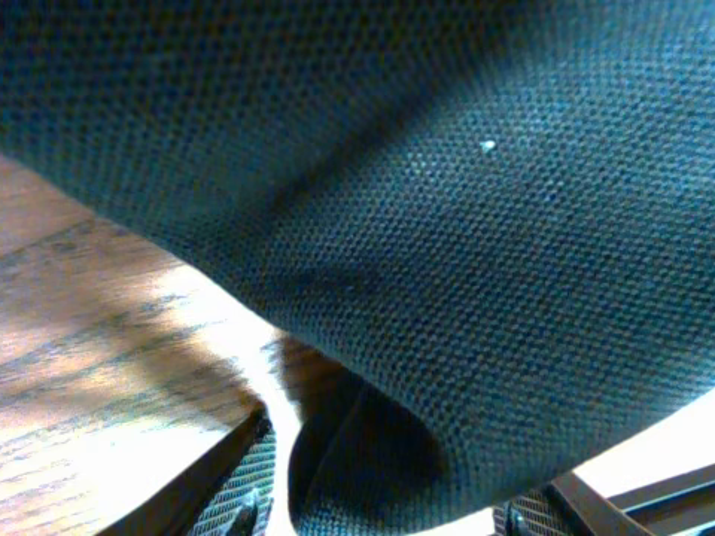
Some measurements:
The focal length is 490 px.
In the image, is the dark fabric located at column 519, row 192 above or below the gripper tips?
above
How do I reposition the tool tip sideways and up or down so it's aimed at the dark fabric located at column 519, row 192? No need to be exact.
right 0.02 meters, up 0.06 meters
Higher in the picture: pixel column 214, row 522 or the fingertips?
the fingertips
